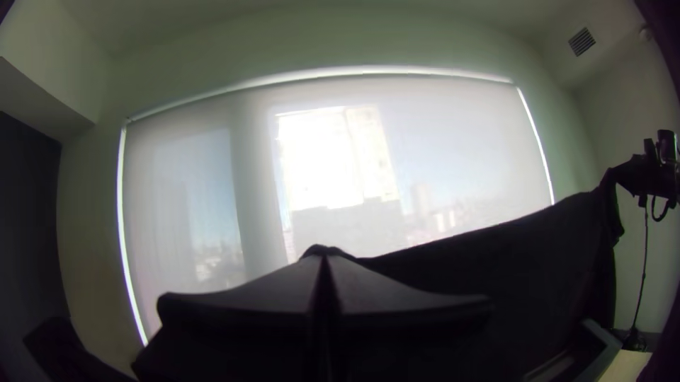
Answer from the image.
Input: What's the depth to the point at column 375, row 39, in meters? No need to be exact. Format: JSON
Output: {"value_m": 0.83}
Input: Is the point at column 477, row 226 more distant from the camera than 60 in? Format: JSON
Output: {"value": false}
